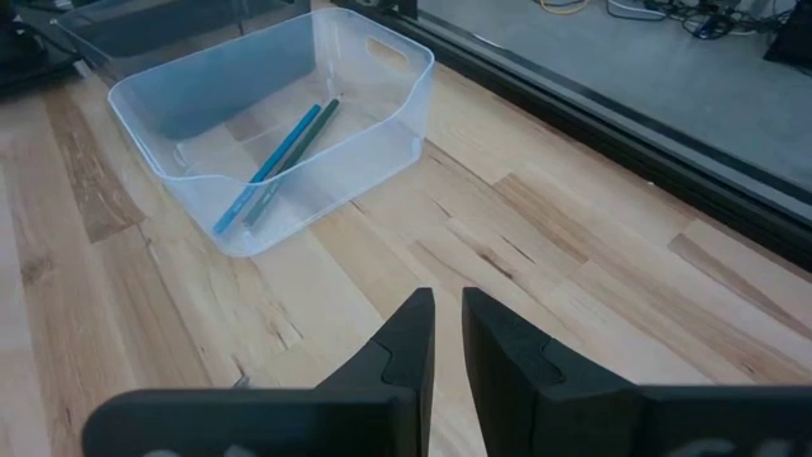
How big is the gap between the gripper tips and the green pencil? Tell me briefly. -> Around 18.7 centimetres, I'd say.
